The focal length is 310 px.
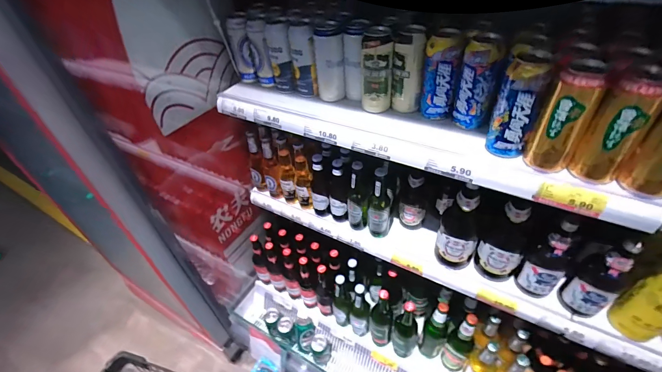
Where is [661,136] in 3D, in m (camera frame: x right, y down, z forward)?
(0.443, -0.066, 0.419)

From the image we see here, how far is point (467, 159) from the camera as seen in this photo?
0.68m

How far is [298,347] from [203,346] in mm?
713

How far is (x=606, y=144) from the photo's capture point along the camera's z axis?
1.474 feet

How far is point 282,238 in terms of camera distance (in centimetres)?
119.3

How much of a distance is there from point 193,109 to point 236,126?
0.460 feet

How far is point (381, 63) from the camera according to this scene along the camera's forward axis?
630 millimetres

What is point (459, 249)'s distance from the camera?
747mm

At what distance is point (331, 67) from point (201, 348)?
157.0cm

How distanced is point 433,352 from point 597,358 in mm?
430

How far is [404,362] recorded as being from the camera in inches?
42.26

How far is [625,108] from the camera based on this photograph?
41.3cm

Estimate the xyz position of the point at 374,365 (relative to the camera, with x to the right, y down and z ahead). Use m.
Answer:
(0.159, 0.647, 1.131)

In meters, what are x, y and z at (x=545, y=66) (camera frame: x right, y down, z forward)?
(0.311, -0.174, 0.453)

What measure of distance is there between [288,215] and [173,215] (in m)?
0.62

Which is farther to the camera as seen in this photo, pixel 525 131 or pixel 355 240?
pixel 355 240

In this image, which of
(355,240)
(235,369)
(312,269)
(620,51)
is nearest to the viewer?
(620,51)

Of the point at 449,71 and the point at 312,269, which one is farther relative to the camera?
the point at 312,269

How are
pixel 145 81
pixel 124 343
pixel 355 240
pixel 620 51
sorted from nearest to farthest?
pixel 620 51
pixel 145 81
pixel 355 240
pixel 124 343

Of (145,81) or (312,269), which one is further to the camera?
(312,269)

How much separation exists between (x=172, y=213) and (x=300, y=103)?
878 millimetres

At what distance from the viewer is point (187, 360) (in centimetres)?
157.0

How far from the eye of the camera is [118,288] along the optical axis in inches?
68.44
